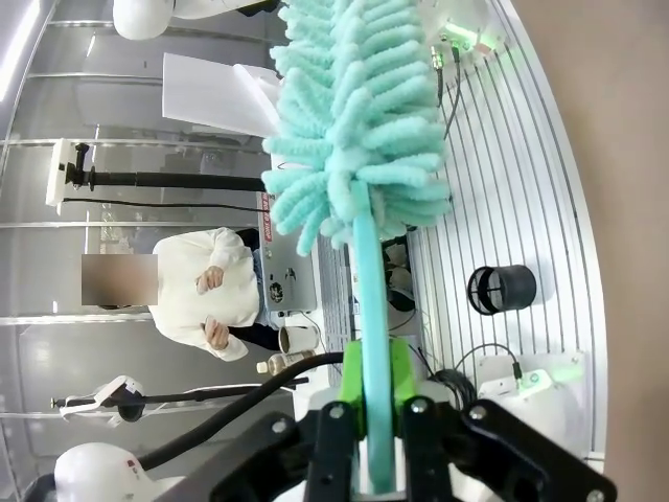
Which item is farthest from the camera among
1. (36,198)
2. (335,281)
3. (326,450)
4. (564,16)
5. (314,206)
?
(36,198)

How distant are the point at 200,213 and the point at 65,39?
2136 millimetres

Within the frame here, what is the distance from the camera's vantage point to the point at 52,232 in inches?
82.27

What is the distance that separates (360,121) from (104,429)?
2472 millimetres

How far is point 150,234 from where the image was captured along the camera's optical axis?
2378 millimetres

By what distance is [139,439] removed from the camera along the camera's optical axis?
1965mm

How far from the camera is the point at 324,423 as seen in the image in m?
0.10

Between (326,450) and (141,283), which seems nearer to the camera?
(326,450)

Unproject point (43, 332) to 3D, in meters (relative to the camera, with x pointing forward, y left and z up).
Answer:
(1.894, 1.779, -0.445)

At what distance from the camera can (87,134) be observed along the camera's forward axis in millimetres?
2355

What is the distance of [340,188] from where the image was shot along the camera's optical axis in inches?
5.80

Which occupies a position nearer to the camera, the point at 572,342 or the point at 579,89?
the point at 579,89

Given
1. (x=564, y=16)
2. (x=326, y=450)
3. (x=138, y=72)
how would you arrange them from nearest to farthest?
(x=326, y=450) → (x=564, y=16) → (x=138, y=72)

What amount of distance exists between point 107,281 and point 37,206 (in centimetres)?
158.5

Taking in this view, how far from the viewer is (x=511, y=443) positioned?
0.08m

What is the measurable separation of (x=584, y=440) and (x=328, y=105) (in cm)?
50.0

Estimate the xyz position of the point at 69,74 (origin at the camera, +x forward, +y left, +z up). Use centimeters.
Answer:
(232.8, 209.7, 151.7)

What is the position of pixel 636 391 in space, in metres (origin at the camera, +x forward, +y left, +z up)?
(0.307, -0.347, -0.146)

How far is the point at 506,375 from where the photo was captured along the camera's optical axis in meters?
0.50

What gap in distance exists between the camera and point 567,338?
42.7 centimetres

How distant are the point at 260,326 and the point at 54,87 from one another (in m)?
2.66

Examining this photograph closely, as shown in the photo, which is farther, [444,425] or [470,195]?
[470,195]

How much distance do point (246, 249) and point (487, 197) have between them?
1.05 metres
